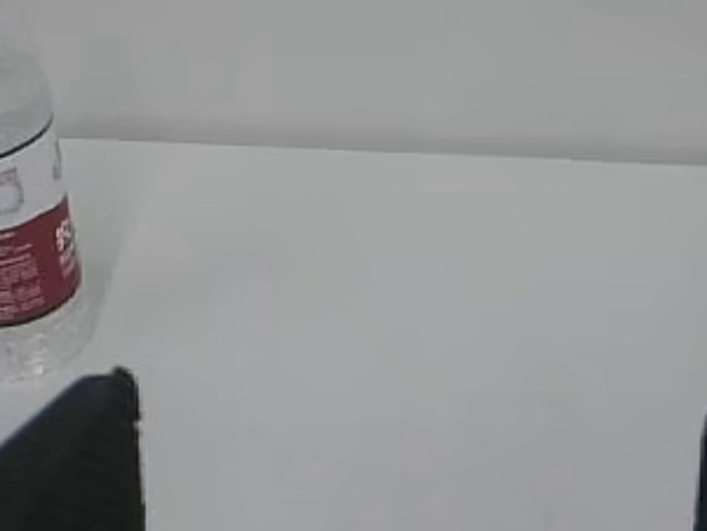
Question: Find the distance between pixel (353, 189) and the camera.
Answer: Around 674 millimeters.

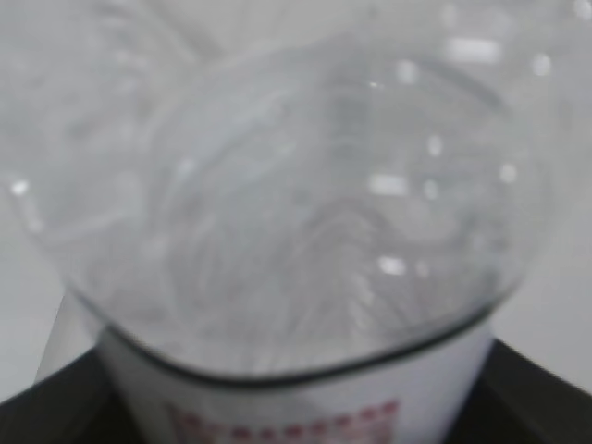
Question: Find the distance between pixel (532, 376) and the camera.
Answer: Around 76 millimeters.

